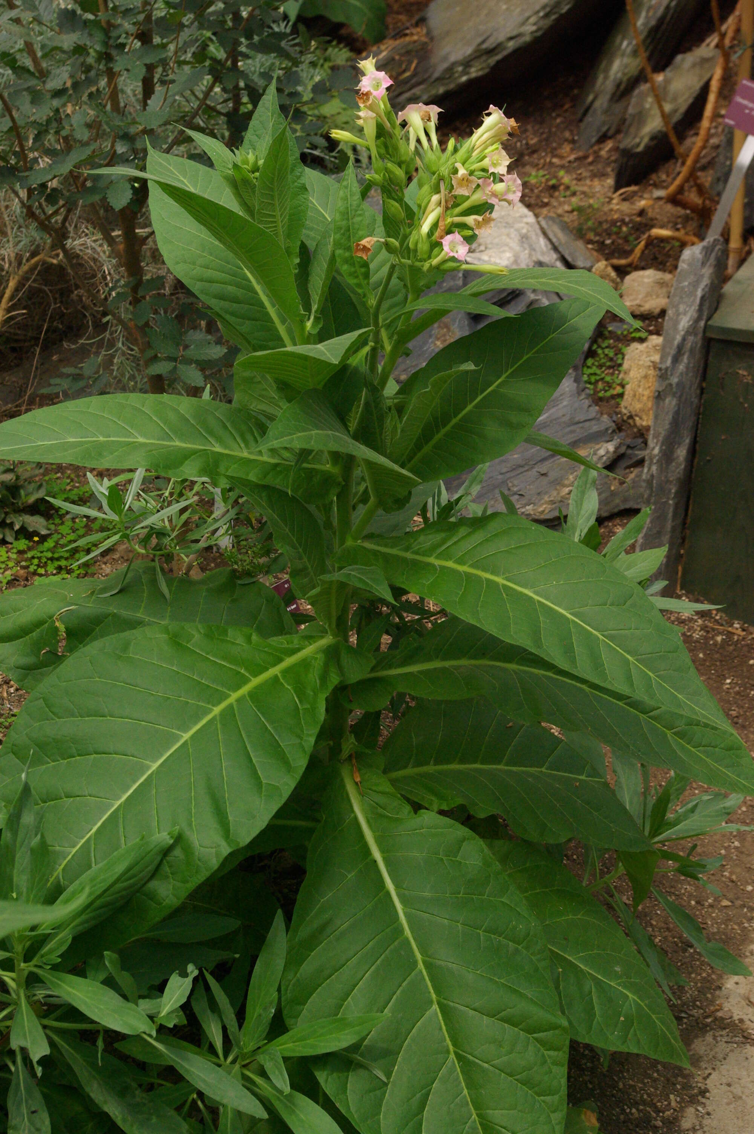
the large green leaf near [546, 604] size along longest axis - 35 cm
the cluster of flower buds width estimate - 16 cm
